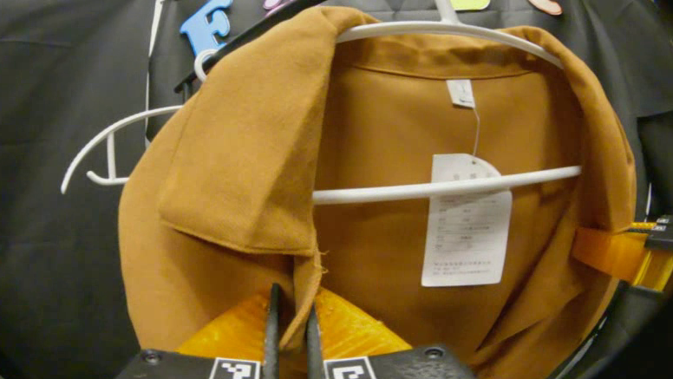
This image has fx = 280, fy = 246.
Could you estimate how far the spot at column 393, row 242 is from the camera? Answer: 15.7 cm
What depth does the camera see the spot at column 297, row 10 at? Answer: 18.4 cm
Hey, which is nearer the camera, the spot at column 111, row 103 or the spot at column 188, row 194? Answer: the spot at column 188, row 194
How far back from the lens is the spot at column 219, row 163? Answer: 9.6 cm
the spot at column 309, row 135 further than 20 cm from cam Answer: no
